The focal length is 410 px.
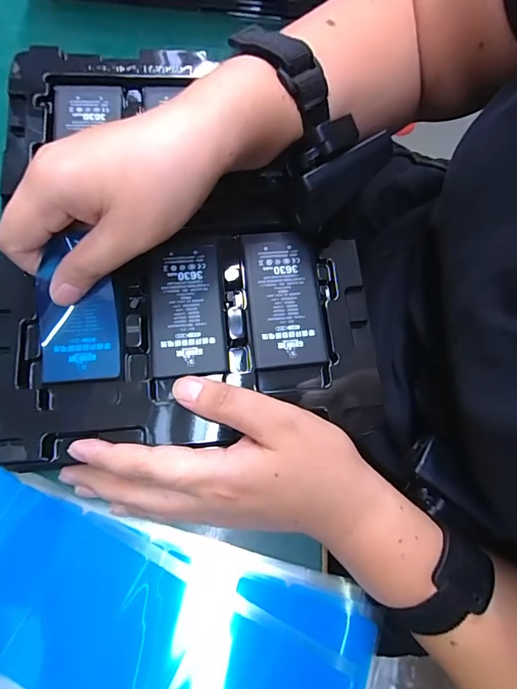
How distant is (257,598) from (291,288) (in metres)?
0.181

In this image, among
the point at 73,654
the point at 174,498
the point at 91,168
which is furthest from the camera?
the point at 73,654

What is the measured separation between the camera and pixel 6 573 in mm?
237

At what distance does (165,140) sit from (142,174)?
0.063 ft

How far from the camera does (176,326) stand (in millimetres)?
243

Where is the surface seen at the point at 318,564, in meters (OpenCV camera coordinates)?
(0.035, 0.131, 0.244)

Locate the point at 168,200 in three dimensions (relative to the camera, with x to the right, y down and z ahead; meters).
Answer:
(-0.043, -0.069, 0.198)

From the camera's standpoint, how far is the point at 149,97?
29.6 cm

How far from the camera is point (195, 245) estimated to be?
25.8 cm

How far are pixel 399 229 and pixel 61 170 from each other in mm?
317

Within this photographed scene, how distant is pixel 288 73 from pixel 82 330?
0.180 m

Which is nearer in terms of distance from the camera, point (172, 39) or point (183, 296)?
point (183, 296)

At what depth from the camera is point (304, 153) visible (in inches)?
8.95

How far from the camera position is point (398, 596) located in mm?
217

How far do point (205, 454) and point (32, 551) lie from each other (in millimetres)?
133

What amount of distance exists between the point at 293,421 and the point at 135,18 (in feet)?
1.290

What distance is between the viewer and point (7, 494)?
0.250 meters

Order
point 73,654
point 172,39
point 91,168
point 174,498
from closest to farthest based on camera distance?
1. point 91,168
2. point 174,498
3. point 73,654
4. point 172,39

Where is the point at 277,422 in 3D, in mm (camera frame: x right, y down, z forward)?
(9, 38, 203)

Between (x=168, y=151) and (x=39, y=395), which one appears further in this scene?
(x=39, y=395)

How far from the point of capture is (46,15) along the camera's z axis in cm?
37.2

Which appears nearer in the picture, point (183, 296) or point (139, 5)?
point (183, 296)

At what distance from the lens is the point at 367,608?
0.238 metres
